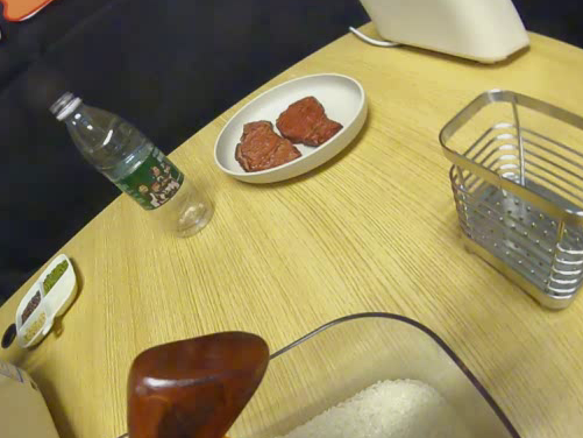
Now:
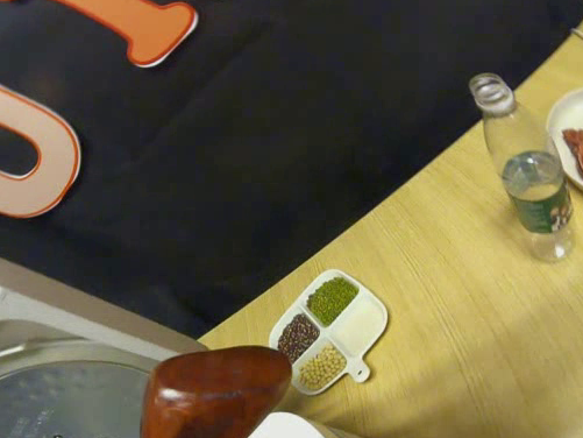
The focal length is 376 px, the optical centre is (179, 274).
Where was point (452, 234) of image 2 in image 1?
[140, 221]
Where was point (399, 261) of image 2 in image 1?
[102, 245]
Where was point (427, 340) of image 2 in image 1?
[95, 304]
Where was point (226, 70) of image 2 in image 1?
out of view
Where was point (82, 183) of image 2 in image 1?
out of view
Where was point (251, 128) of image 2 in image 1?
[13, 143]
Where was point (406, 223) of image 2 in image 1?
[118, 215]
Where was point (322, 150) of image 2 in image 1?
[71, 159]
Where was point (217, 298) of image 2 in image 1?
[11, 286]
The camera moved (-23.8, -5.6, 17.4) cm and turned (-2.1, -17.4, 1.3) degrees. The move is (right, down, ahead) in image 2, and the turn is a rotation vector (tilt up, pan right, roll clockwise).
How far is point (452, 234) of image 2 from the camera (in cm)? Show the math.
In image 1: (140, 221)
Lens distortion: too large to triangulate
Depth ≈ 38.6 cm
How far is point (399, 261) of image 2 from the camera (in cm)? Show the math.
In image 1: (102, 245)
Lens distortion: too large to triangulate
Depth ≈ 44.7 cm
